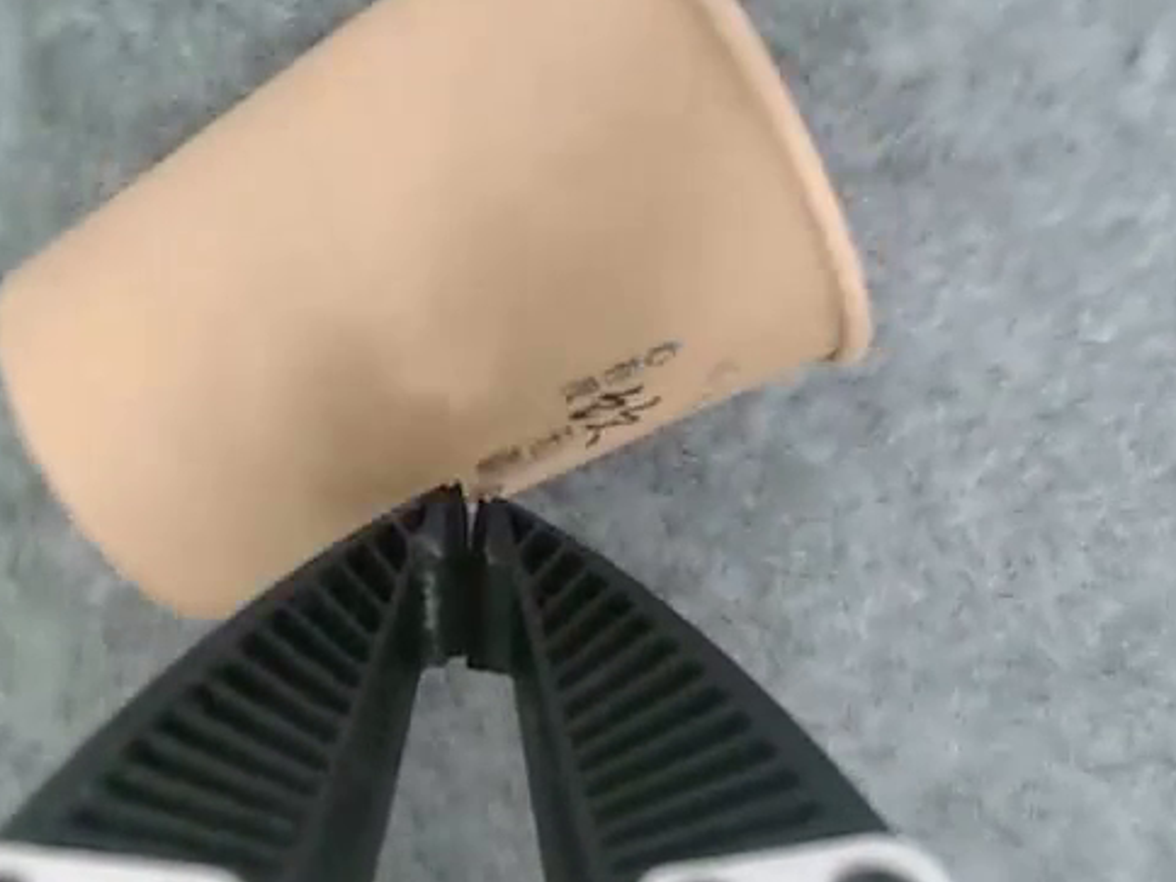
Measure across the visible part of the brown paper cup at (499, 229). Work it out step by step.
Actual size ~ 9.7 cm
Opposite edges: (67, 500), (769, 61)
Apparent size = sqrt((769 - 67)**2 + (500 - 61)**2) = 828 px
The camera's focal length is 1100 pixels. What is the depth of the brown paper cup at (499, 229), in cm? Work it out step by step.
Distance = focal length * actual size / apparent size = 1100 * 9.7 / 828 = 12.9 cm
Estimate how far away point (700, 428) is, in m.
0.18
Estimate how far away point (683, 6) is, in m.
0.11
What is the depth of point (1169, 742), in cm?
18.5
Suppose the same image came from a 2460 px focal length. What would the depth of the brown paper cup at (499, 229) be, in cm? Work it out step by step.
Distance = focal length * actual size / apparent size = 2460 * 9.7 / 828 = 28.8 cm
